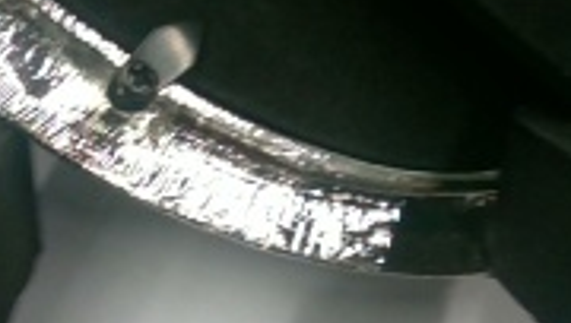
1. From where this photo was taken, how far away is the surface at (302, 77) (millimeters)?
83 millimetres
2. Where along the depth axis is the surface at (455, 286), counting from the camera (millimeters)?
119 millimetres
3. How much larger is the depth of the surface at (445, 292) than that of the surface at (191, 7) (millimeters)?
38 millimetres
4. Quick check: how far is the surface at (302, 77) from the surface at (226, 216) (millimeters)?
19 millimetres
